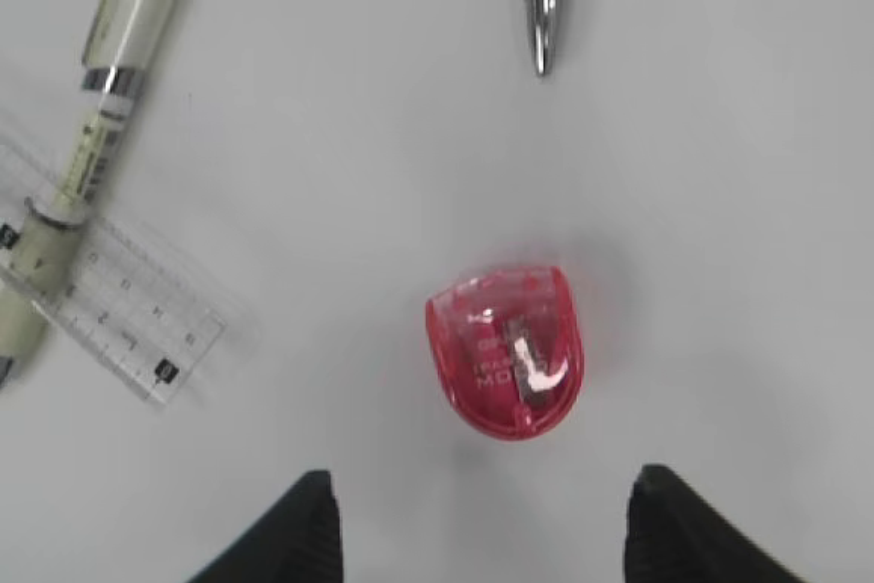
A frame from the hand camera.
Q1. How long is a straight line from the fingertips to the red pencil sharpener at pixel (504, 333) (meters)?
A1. 0.064

